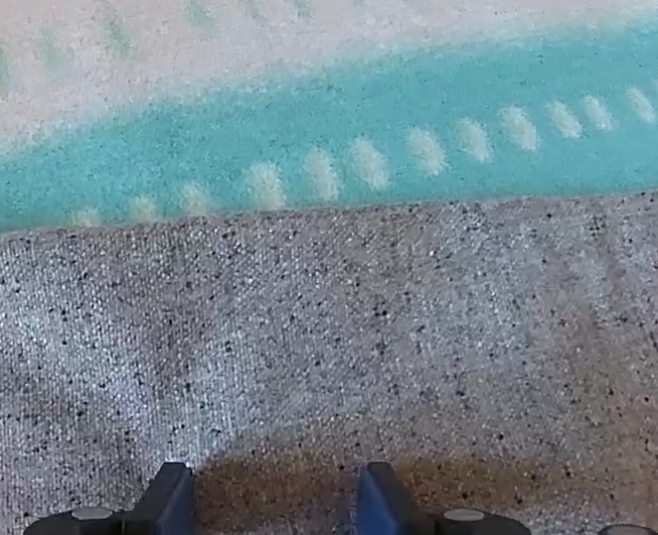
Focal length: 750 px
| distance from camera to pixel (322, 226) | 7.5 in |
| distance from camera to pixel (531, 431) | 6.9 in |
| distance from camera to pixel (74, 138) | 8.2 in |
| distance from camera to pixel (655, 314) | 7.6 in |
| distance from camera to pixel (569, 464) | 6.7 in |
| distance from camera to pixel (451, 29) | 9.9 in |
